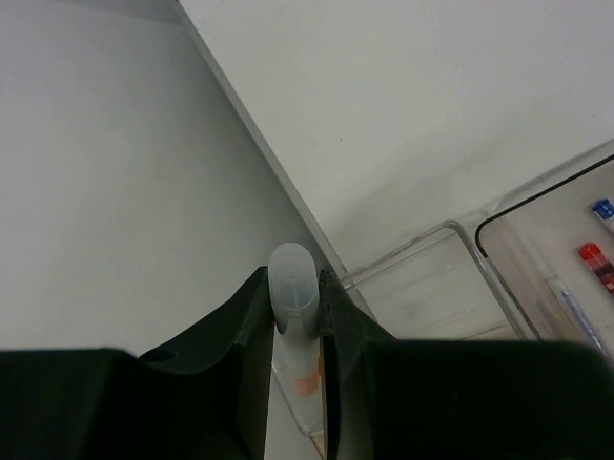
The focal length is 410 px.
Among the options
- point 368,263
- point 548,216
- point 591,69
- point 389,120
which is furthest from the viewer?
point 368,263

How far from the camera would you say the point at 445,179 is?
0.24m

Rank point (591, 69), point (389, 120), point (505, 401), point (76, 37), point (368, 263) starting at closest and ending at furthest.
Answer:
point (505, 401), point (591, 69), point (389, 120), point (368, 263), point (76, 37)

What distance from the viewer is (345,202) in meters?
0.29

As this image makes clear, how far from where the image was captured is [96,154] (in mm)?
311

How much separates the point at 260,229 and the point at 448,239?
0.19 m

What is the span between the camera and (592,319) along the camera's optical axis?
216 mm

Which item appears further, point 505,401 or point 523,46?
point 523,46

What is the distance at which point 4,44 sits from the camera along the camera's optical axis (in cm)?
30.3

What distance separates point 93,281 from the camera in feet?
0.88

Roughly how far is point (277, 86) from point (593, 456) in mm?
294

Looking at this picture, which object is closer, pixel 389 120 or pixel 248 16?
pixel 389 120

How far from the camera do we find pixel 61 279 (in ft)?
0.84

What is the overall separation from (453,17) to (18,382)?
0.819ft

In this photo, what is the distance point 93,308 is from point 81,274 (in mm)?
23

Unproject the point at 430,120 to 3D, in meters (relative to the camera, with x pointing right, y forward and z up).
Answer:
(0.073, 0.241, 0.065)

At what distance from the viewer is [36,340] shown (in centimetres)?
23.2

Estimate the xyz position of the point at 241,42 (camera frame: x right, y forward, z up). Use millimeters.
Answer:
(-48, 301, 137)

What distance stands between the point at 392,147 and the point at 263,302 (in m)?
0.18

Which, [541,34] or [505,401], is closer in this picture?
[505,401]

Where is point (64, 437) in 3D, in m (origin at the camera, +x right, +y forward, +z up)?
(-0.018, 0.030, -0.015)

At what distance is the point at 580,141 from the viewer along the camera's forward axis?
0.665 feet

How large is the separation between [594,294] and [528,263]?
0.04 metres
